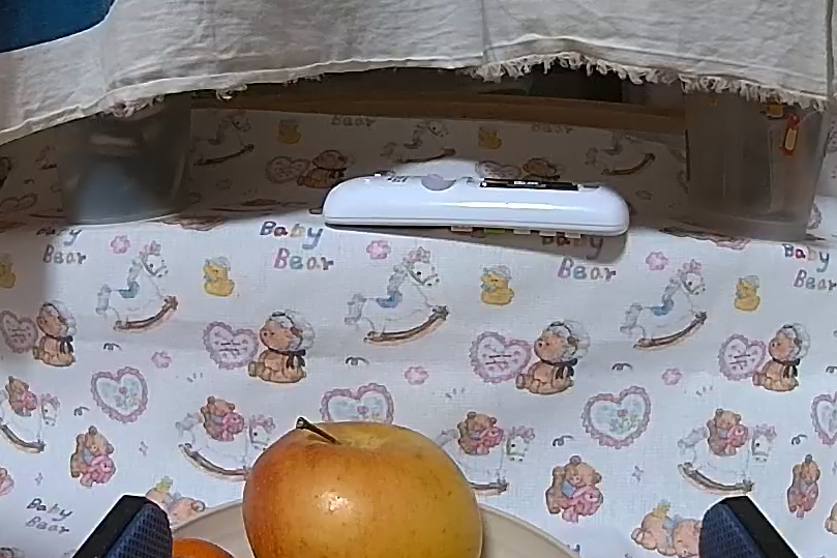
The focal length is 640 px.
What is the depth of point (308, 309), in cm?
30.0
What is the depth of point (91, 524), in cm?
28.3
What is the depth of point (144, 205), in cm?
31.3
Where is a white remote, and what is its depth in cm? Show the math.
Pixel: (388, 198)
Edge pixels: (326, 196), (628, 213)
Apparent span = sqrt((628 - 326)^2 + (213 - 196)^2) = 302 px
Actual span: about 14.0 cm
Distance = focal length * actual span / apparent span = 640 * 14.0 / 302 = 29.7 cm
